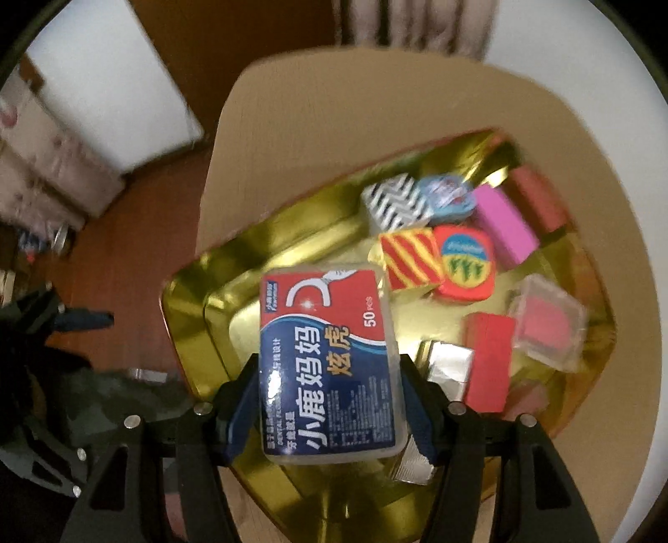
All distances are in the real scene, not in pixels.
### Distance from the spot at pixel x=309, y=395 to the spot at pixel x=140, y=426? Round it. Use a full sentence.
A string stretched from the spot at pixel x=140, y=426 to the spot at pixel x=309, y=395 would measure 6 cm.

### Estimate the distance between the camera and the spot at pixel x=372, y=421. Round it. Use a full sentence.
From the lens, the spot at pixel x=372, y=421 is about 9 cm away.

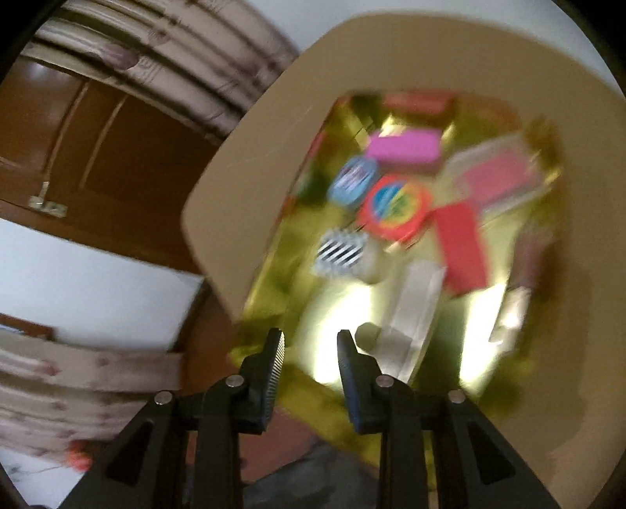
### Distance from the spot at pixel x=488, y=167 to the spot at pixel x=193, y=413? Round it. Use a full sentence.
A string stretched from the spot at pixel x=193, y=413 to the spot at pixel x=488, y=167 would measure 20 cm.

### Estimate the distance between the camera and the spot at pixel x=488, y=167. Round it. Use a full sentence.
From the lens, the spot at pixel x=488, y=167 is about 12 cm away.

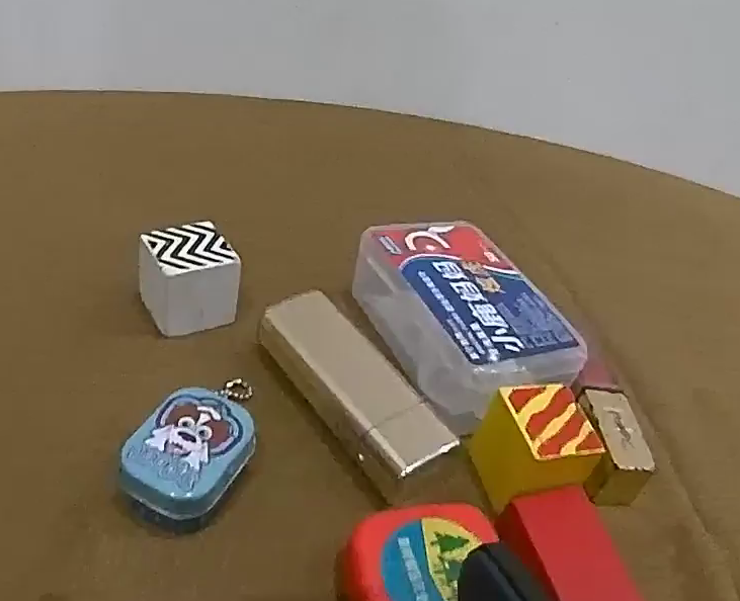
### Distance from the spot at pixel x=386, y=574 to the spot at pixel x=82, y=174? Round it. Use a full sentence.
A string stretched from the spot at pixel x=82, y=174 to the spot at pixel x=386, y=574 would measure 27 cm.

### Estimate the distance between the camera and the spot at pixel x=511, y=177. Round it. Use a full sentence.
From the lens, the spot at pixel x=511, y=177 is about 42 cm away.

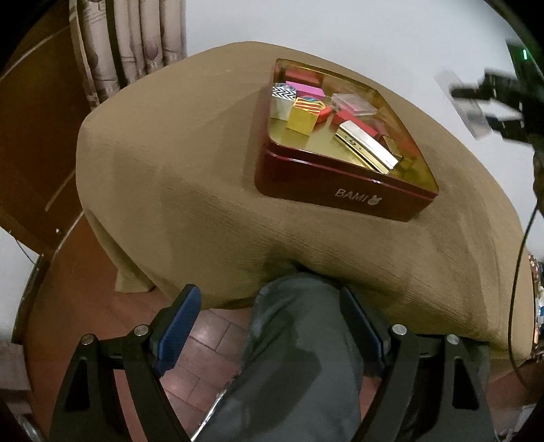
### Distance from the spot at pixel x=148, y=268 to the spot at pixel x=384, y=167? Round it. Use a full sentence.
A string stretched from the spot at pixel x=384, y=167 to the spot at pixel x=148, y=268 would measure 39 cm.

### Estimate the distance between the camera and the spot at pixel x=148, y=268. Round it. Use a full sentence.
From the lens, the spot at pixel x=148, y=268 is about 32 cm away.

